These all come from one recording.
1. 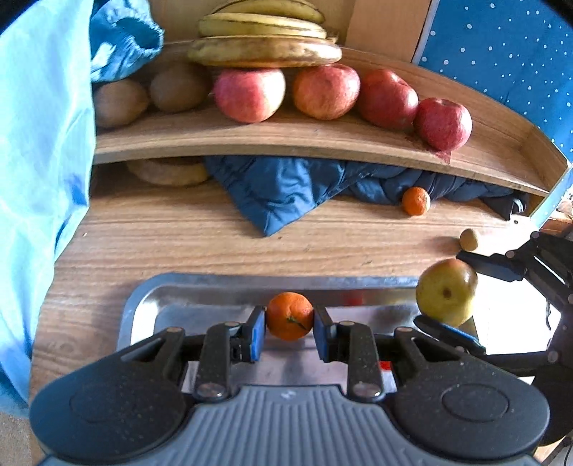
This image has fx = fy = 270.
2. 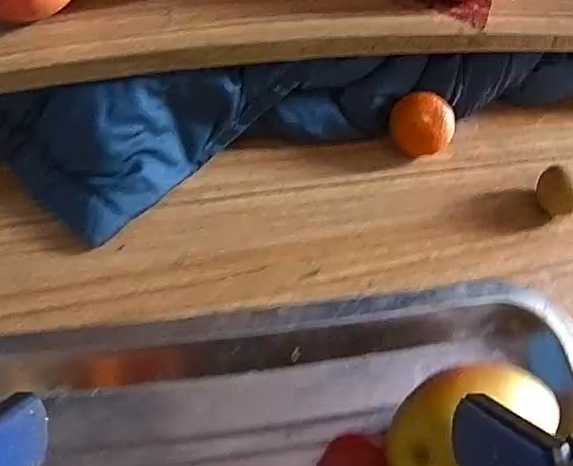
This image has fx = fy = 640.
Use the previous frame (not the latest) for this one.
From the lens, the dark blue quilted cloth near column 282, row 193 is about 9.2 inches away.
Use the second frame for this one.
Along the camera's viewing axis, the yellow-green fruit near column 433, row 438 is 7.2 inches out.
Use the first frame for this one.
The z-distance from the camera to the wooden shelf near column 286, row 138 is 8.5 inches.
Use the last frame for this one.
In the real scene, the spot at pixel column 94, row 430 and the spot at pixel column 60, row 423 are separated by 0.5 inches, point to point.
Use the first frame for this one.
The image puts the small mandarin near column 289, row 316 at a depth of 5.3 inches.
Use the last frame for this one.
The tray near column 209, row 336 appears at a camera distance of 9.1 inches.
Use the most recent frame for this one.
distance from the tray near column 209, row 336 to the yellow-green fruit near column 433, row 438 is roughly 3.6 inches
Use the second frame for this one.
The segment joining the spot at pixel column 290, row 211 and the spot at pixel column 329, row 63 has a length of 2.8 inches.
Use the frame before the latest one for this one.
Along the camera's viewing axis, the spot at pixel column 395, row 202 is 10.9 inches out.
